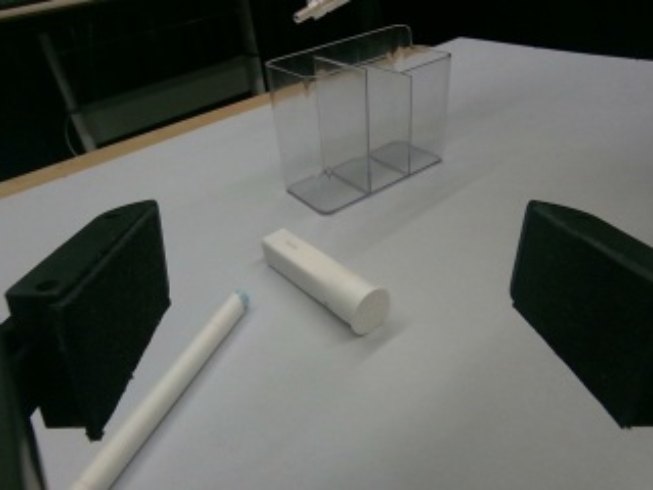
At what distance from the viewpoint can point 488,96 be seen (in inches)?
19.53

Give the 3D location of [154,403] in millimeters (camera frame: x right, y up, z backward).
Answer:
(-80, -73, -201)

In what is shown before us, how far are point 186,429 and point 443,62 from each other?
0.294 m

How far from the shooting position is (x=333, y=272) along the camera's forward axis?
0.801 feet

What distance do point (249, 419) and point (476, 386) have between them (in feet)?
0.343

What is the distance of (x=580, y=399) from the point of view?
196mm

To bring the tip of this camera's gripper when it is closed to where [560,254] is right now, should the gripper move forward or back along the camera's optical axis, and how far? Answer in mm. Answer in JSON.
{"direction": "back", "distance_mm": 27}

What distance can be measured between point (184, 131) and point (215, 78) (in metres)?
1.460

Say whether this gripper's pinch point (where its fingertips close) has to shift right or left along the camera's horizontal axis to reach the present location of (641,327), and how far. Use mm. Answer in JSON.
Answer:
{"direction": "right", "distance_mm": 43}

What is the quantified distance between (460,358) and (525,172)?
0.201 m

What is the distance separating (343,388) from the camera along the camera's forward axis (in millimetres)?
210

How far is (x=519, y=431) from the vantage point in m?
0.186

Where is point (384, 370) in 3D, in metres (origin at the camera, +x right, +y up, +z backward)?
(0.028, -0.061, -0.216)

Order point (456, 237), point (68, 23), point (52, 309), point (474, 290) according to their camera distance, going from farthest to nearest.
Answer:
1. point (68, 23)
2. point (456, 237)
3. point (474, 290)
4. point (52, 309)

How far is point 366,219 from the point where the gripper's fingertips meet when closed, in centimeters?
21.4

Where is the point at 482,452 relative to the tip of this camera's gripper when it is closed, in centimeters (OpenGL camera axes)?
(5.8, -8.2, -6.9)

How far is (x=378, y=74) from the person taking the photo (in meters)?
0.297

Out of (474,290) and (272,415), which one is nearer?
(272,415)

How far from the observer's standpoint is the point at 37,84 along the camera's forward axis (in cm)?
150.1

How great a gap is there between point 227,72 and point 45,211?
65.69 inches

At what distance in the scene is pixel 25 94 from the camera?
1.492 meters

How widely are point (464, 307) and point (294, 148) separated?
0.163 m

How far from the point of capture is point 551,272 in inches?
3.47

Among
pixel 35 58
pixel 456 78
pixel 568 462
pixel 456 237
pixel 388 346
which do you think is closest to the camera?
pixel 568 462

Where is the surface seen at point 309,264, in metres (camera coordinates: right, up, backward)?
(-0.010, -0.011, -0.254)

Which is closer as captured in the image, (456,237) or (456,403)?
(456,403)

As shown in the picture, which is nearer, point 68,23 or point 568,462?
point 568,462
